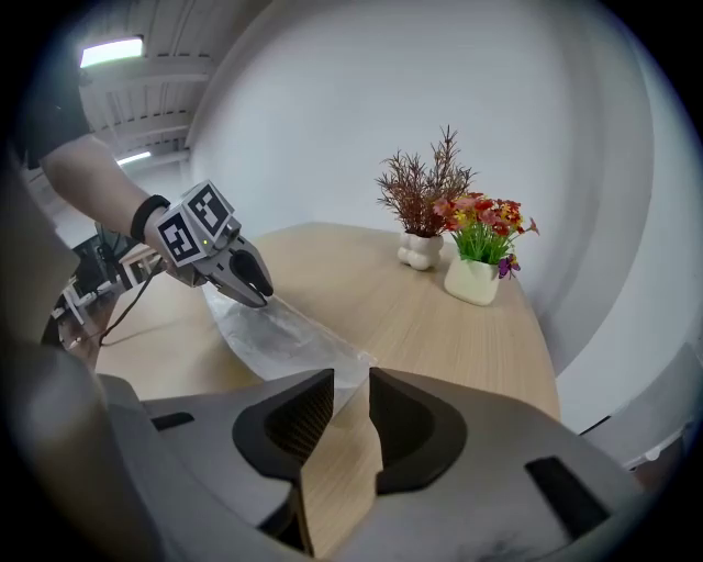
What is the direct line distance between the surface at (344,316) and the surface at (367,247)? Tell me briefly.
Close to 13.1 in.
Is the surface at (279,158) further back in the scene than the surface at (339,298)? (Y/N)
Y
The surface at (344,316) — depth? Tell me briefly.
Approximately 9.9 in.
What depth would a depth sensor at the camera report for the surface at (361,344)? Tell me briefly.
Somewhere near 8.1 in.
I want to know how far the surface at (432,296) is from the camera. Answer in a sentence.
That's 11.4 in.
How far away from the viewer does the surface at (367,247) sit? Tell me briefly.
Roughly 21.0 in.
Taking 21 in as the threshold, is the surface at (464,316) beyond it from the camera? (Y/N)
N
